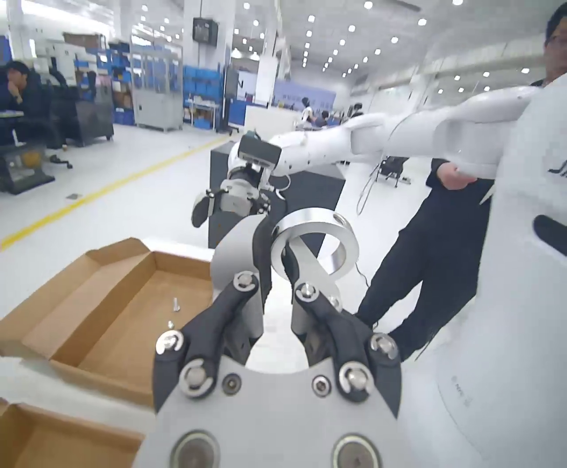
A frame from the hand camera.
farther-by the spot at 418,87 vs the spot at 255,321 (m):
5.8
farther-by the spot at 413,195 vs the spot at 277,378 (m):
4.5
farther-by the spot at 286,29 vs the spot at 230,226 (m):
4.4
camera range to the spot at 307,47 (m):
6.0
the spot at 286,29 ↔ the spot at 255,321 distance (m):
8.2
